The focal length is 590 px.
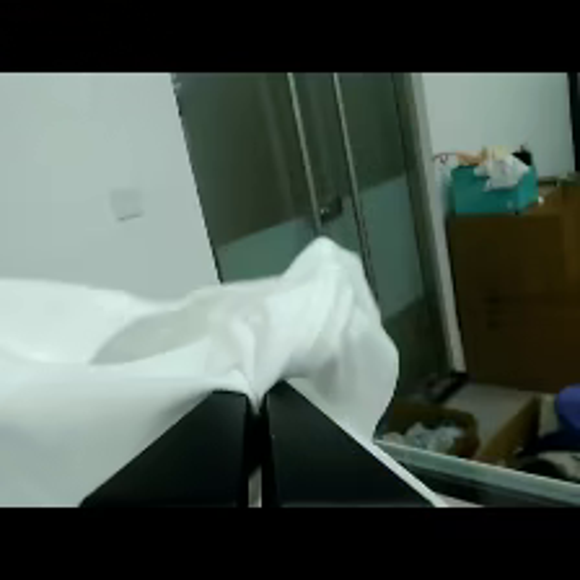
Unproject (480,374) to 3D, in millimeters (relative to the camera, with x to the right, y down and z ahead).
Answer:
(966, 224, 2496)

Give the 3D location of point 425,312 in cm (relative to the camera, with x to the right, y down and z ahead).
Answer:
(69.5, -3.6, 235.2)

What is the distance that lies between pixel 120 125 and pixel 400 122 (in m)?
1.359

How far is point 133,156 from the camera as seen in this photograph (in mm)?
1036

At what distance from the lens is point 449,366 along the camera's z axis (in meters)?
2.495

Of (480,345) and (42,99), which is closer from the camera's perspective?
(42,99)

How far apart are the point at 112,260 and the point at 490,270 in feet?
5.771

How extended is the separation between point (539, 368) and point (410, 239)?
0.753m

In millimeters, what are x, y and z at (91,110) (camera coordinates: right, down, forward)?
(-263, -349, 981)

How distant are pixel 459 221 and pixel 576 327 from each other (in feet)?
1.934

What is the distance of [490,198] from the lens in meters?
2.231

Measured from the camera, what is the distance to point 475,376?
98.86 inches

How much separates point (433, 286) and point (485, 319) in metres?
0.280

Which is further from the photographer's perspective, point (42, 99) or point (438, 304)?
point (438, 304)

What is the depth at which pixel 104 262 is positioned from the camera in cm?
102.5

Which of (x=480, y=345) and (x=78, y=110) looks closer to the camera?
(x=78, y=110)

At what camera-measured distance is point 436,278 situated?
2315 mm

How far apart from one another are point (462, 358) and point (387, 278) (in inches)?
23.44

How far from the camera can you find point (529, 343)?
2.353 meters

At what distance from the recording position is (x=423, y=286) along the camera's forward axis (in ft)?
7.594

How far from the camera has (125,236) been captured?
104.5cm
